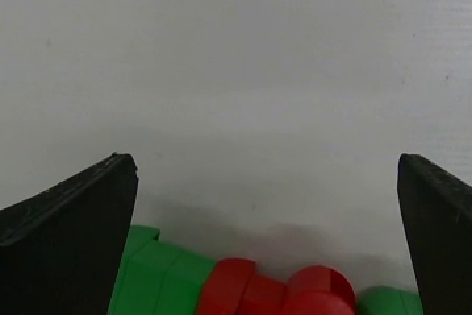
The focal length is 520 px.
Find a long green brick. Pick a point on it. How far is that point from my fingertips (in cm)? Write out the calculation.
Where the fingertips would meet: at (262, 165), depth: about 14.9 cm
Long green brick: at (145, 272), depth: about 24.7 cm
Ahead = object depth - fingertip depth = 24.7 - 14.9 = 9.8 cm
Right of the fingertips: about -6.0 cm
Down from the fingertips: about 6.2 cm
Total distance = sqrt(ahead^2 + right^2 + down^2) = sqrt(9.8^2 + (-6.0)^2 + 6.2^2) = 13.1 cm
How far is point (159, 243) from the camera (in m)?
0.28
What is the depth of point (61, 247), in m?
0.10
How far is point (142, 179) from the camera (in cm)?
30.4
